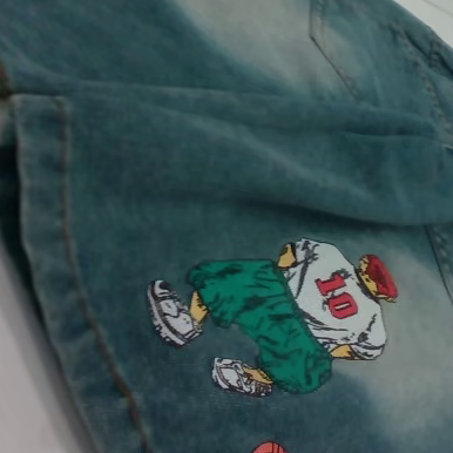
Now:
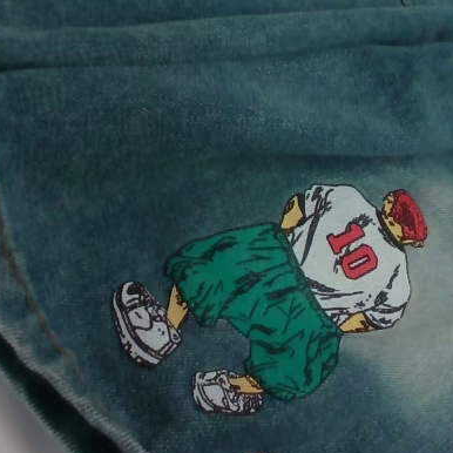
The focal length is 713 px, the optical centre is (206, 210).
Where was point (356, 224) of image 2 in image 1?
[338, 275]
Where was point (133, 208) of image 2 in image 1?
[164, 225]
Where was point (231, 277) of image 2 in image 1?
[240, 295]
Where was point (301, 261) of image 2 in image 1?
[295, 295]
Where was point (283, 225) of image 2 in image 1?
[280, 264]
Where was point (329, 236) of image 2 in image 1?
[317, 280]
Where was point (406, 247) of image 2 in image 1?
[381, 300]
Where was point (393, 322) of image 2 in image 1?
[375, 356]
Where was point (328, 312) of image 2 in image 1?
[319, 340]
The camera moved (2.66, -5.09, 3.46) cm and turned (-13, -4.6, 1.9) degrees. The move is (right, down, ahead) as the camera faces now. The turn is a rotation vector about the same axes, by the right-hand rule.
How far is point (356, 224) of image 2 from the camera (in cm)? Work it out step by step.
In image 1: (338, 275)
Lens distortion: small
With the camera's turn undone = (338, 275) rotated by (13, 4.6, -1.9) degrees = (399, 107)
Parallax in y = 107 - 224 = -117 px
Pixels from centre = 107 - 210 = -103 px
Depth = (focal length * move down - pixels from centre * move ahead) / parallax = (713 * (-5.09) - (-103) * 3.46) / (-117) = (-3629.17 - (-356.38)) / (-117) = -3272.79 / (-117) = 28.0 cm
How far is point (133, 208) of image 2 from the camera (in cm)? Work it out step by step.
In image 1: (164, 225)
Lens distortion: small
With the camera's turn undone = (164, 225) rotated by (13, 4.6, -1.9) degrees = (219, 62)
Parallax in y = 62 - 208 = -146 px
Pixels from centre = 62 - 210 = -148 px
Depth = (focal length * move down - pixels from centre * move ahead) / parallax = (713 * (-5.09) - (-148) * 3.46) / (-146) = (-3629.17 - (-512.08)) / (-146) = -3117.09 / (-146) = 21.3 cm
